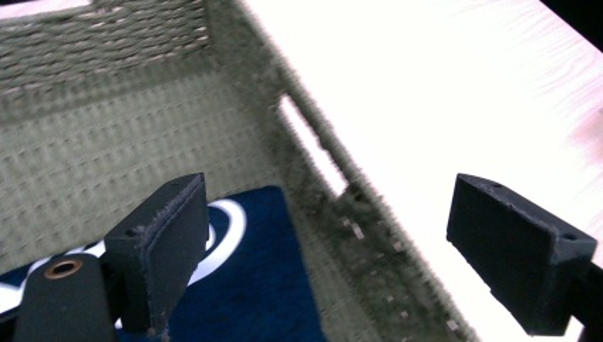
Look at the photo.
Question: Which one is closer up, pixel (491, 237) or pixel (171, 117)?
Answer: pixel (491, 237)

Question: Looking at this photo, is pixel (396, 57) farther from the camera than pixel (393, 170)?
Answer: yes

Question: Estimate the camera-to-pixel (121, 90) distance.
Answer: 294 mm

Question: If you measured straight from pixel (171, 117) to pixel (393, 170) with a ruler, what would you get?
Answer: 222 mm

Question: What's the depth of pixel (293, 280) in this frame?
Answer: 207 mm

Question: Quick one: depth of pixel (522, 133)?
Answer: 367 mm

